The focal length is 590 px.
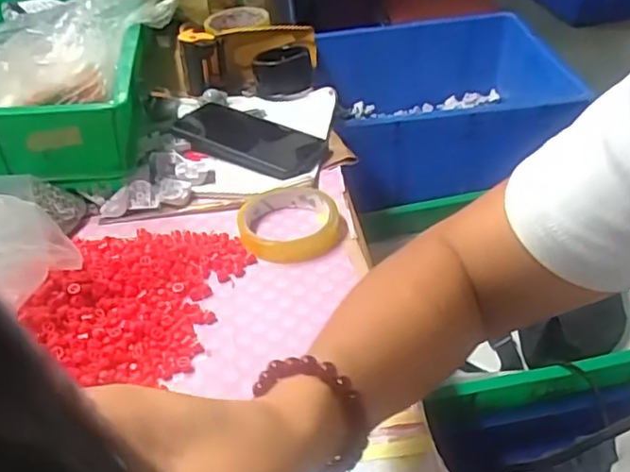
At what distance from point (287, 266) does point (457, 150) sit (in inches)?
26.77

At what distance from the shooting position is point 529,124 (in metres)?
1.097

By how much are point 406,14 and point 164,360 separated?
7.010 ft

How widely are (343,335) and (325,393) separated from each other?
0.156 feet

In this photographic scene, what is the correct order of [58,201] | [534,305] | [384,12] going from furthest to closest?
[384,12] > [58,201] > [534,305]

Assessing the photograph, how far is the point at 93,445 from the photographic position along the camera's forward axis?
139 mm

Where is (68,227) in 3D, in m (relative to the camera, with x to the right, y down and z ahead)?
(-0.242, -0.008, 0.571)

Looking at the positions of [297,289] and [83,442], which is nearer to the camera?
[83,442]

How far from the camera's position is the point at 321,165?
64.2 cm

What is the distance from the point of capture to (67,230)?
0.566 metres

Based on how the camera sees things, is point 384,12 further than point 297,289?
Yes

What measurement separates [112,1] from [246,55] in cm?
18.4

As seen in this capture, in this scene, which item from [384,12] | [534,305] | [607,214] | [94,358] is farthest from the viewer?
[384,12]

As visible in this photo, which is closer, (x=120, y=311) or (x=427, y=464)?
(x=427, y=464)

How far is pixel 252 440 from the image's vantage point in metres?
0.169

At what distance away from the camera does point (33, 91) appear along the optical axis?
67.6 centimetres

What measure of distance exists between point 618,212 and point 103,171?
0.485m

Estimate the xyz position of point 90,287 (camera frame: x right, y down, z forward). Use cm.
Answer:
(-18.3, 4.3, 47.1)

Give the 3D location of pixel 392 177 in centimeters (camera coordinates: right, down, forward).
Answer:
(13.6, -10.2, 109.1)

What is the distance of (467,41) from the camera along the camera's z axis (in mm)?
1484

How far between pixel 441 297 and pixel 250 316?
19.9cm

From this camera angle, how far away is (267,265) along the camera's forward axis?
1.674ft

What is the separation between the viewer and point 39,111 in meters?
0.554
